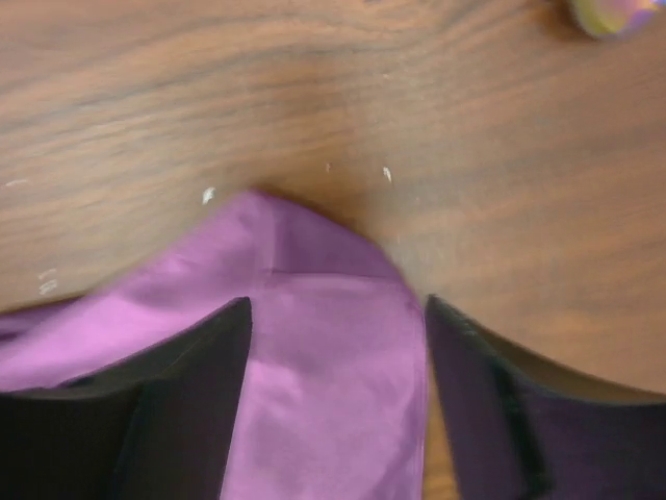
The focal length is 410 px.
Query: Give me the depth of point (193, 290).
Result: 21.0cm
Query: Depth check: which is nearer the camera, point (382, 146) or point (462, 472)?
Result: Point (462, 472)
Query: What's the range from the camera to point (131, 114)?
Result: 18.0cm
Query: Need depth of point (626, 60) from the camera.
Result: 18.7cm
